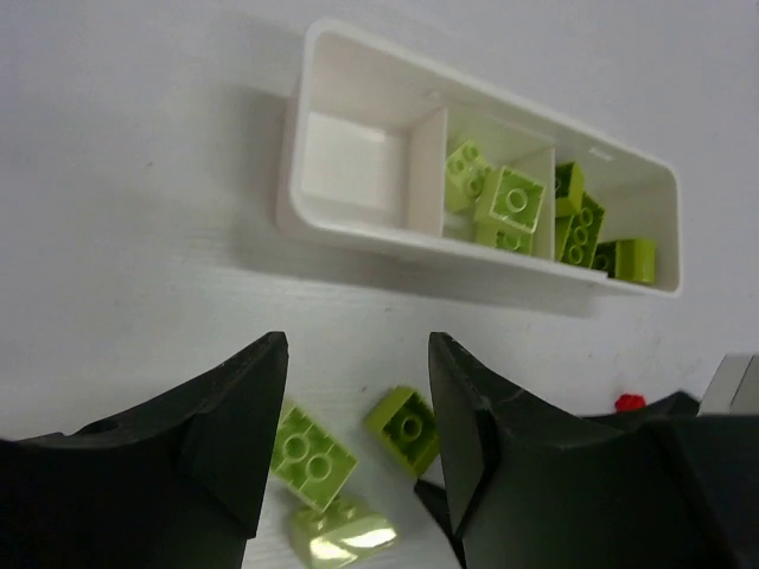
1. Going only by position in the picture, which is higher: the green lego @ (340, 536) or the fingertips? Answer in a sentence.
In the picture, the fingertips appear higher than the green lego @ (340, 536).
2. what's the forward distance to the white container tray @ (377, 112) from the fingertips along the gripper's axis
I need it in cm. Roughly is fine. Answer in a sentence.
Counting only the direction the gripper points, the white container tray @ (377, 112) is ahead of the jaw tips by 17 centimetres.
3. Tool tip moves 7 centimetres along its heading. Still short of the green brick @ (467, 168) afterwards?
Yes
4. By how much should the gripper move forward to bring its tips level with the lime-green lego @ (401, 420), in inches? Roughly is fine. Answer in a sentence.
Measured along the approach axis, the fingertips are short of the lime-green lego @ (401, 420) by 1 inch.
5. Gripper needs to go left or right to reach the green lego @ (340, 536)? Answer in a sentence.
From the hand's current position, the green lego @ (340, 536) is to the left.
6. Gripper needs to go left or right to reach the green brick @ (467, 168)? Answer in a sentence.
Measured against the claw, the green brick @ (467, 168) lies right.
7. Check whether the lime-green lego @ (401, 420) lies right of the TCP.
Yes
